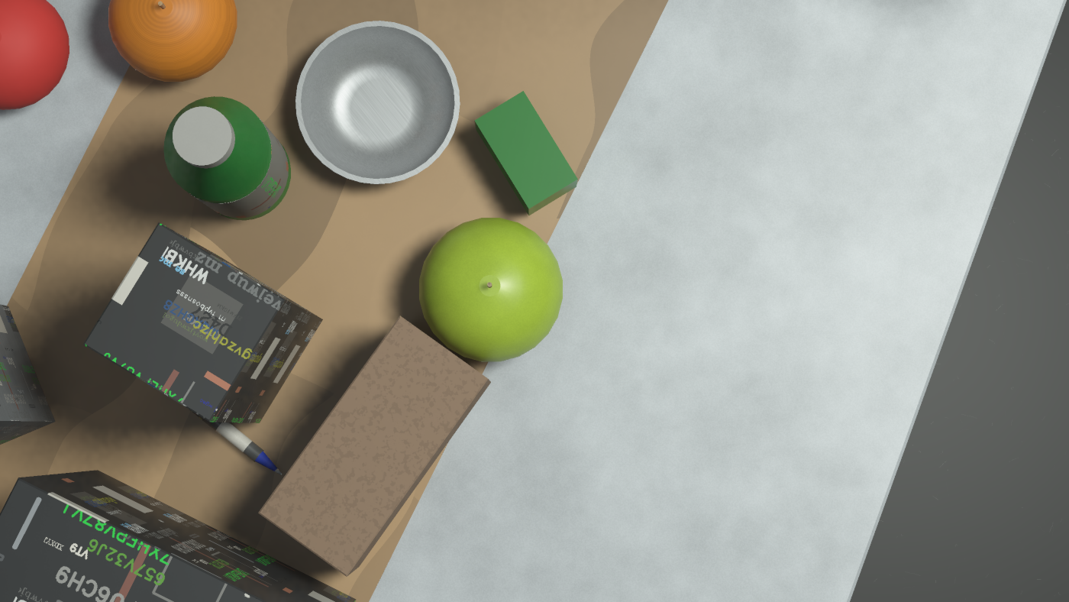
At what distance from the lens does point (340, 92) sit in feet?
4.26

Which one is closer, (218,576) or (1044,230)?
(218,576)

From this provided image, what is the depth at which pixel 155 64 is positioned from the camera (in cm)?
125.1

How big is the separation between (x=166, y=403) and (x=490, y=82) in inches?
10.38

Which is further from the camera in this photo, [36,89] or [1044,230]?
[1044,230]

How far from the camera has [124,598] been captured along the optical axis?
3.561 ft

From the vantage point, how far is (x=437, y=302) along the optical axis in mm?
1233

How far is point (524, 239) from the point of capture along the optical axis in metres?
1.24

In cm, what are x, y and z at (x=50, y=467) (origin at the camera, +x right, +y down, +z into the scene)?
(-27.9, 9.5, 129.0)

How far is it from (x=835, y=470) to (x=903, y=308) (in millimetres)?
102

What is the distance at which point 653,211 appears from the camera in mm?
1300

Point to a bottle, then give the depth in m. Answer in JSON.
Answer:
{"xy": [227, 158], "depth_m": 1.147}

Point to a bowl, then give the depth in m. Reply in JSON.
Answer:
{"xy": [377, 102], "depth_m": 1.298}

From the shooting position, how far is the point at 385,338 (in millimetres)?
1205

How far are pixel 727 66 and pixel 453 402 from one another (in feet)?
0.88

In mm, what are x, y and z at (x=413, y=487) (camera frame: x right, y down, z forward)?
(-67, 104, 1250)

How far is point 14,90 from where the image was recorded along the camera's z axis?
1.25 meters

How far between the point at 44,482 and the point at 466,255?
0.26m

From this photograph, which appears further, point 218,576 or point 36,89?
point 36,89
